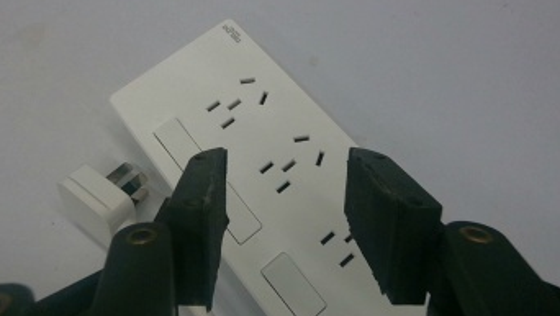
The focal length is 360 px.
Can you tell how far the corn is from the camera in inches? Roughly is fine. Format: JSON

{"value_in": null}

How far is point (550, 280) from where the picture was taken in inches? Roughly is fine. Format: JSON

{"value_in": 7}

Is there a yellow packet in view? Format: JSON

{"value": false}

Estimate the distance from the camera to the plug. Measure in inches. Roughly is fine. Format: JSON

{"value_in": 6}

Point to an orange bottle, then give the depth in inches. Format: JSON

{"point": null, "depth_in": null}

